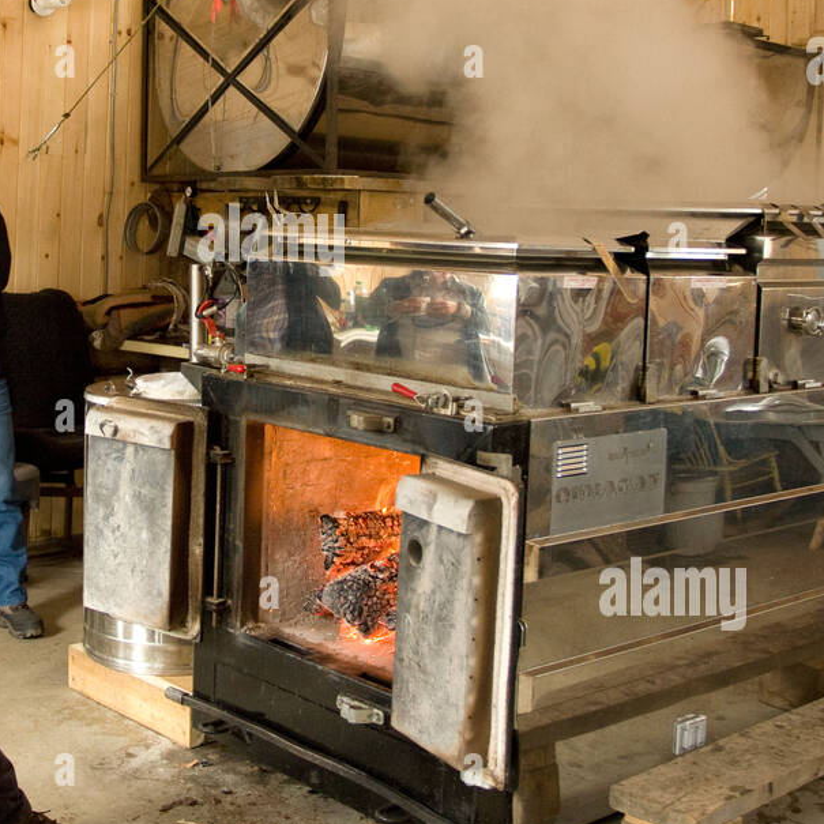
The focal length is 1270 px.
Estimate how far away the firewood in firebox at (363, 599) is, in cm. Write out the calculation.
Endpoints: (371, 561), (370, 635)
Real size ≈ 21.5 cm
Apparent size = sqrt((371 - 370)^2 + (635 - 561)^2) = 74 px
Distance from the camera = focal length * real size / apparent size = 1270 * 21.5 / 74 = 369.0 cm
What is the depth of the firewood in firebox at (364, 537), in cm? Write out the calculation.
Endpoints: (319, 540), (399, 540)
Real size ≈ 24.1 cm
Apparent size = 399 - 319 = 80 px
Distance from the camera = focal length * real size / apparent size = 1270 * 24.1 / 80 = 382.6 cm
